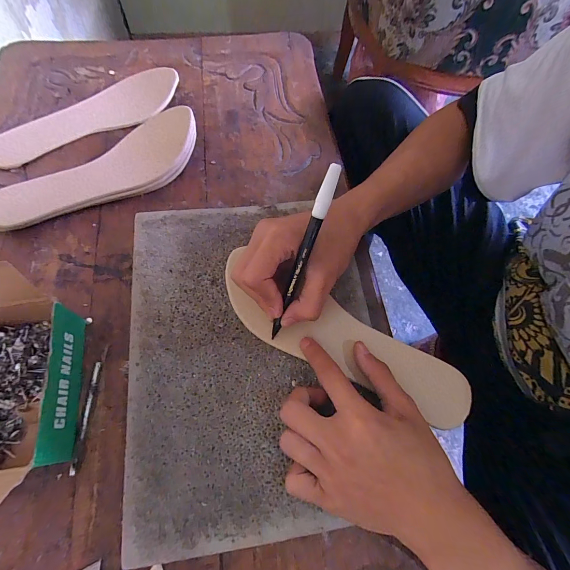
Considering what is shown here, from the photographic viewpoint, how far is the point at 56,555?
0.221 meters

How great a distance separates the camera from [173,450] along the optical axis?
23.6cm

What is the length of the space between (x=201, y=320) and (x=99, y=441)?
0.125 metres

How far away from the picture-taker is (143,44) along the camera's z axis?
0.459m

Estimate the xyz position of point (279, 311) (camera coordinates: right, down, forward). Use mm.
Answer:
(-5, 21, 247)

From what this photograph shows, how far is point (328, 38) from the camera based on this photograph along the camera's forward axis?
1169 millimetres

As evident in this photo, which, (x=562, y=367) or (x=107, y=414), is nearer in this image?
(x=107, y=414)

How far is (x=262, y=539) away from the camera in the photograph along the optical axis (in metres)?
0.218

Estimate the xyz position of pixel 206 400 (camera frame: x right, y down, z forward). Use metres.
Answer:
(-0.065, 0.095, 0.253)

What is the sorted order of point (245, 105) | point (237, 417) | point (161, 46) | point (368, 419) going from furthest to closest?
point (161, 46), point (245, 105), point (237, 417), point (368, 419)

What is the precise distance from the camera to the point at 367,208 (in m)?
0.270

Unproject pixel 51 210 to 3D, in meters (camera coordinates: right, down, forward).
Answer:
(-0.240, -0.077, 0.314)

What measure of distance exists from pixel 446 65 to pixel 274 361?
2.410ft

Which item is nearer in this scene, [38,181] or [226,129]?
[38,181]

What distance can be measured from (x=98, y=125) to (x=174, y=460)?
15.67 inches

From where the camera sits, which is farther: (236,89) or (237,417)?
(236,89)

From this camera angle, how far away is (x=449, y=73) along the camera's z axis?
25.73 inches

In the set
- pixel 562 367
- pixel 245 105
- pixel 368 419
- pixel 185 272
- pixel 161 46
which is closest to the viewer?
pixel 368 419

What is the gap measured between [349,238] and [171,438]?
0.215 m

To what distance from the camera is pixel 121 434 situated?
0.831ft

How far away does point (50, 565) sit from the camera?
0.717 ft

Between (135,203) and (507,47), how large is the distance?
2.477ft

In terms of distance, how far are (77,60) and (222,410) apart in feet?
1.716
